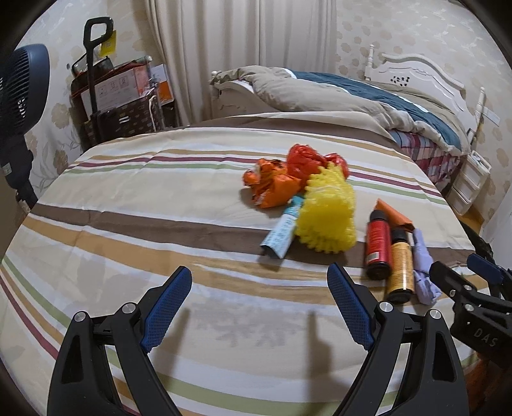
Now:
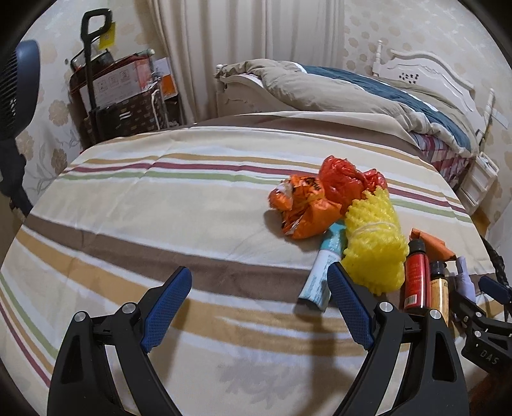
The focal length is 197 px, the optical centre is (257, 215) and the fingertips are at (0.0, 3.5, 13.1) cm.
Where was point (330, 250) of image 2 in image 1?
[290, 214]
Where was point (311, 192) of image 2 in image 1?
[274, 169]
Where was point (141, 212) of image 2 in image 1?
[139, 194]
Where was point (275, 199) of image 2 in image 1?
[247, 177]
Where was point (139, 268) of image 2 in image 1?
[136, 233]
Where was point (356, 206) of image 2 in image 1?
[312, 178]
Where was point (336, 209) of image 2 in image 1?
[295, 182]
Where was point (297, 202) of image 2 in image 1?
[263, 177]
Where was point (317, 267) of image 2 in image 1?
[277, 226]
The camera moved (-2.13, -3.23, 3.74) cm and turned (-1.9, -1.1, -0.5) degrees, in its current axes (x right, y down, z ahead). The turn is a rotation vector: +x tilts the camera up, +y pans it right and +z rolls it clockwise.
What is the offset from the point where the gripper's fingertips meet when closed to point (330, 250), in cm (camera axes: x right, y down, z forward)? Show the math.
In image 1: (290, 214)
Lens distortion: small
Corrected for the turn = (290, 214) rotated by (1.9, 1.1, 0.5) degrees = (294, 208)
Shift in y = 208 - 250 = -42 px
Pixels from centre = 208 - 215 = -7 px
Depth = (focal length × move down - pixels from centre × move ahead) / shift = (197 × (-3.23) - (-7) × 3.74) / (-42) = (-636.31 - (-26.18)) / (-42) = -610.13 / (-42) = 14.5 cm
Right of the camera ≈ 5.8 cm
Down from the camera ≈ 2.7 cm
From the fingertips = (right, down, depth) - fingertips = (5.8, 2.7, 14.5) - (0.0, 3.5, 13.1) = (5.8, -0.8, 1.4) cm
Between the fingers? no
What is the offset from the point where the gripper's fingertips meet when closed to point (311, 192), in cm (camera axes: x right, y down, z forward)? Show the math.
In image 1: (274, 169)
Lens distortion: small
Corrected for the turn = (274, 169) rotated by (1.9, 1.1, 0.5) degrees = (278, 162)
Shift in x = 278 - 311 = -33 px
Pixels from centre = 278 - 257 = 21 px
Depth = (focal length × move right - pixels from centre × move ahead) / shift = (197 × (-2.13) - 21 × 3.74) / (-33) = (-419.61 - 78.54) / (-33) = -498.15 / (-33) = 15.1 cm
Right of the camera ≈ 4.3 cm
Down from the camera ≈ -1.8 cm
From the fingertips = (right, down, depth) - fingertips = (4.3, -1.8, 15.1) - (0.0, 3.5, 13.1) = (4.3, -5.3, 2.0) cm
Between the fingers? no
